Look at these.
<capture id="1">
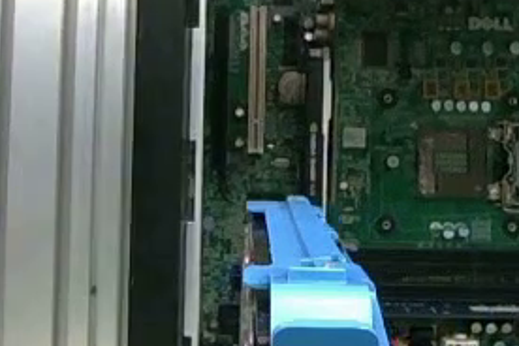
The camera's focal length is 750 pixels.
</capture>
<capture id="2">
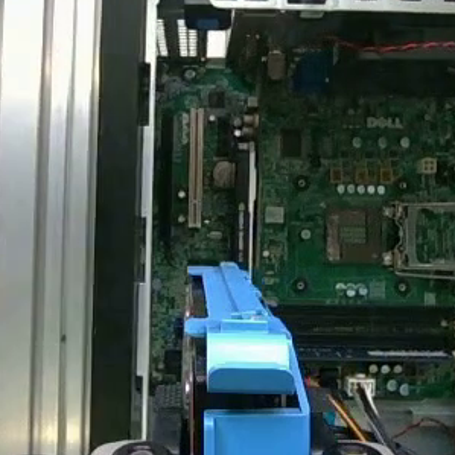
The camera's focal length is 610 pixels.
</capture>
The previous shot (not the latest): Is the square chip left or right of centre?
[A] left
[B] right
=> [B]
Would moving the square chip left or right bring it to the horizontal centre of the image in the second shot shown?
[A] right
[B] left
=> [B]
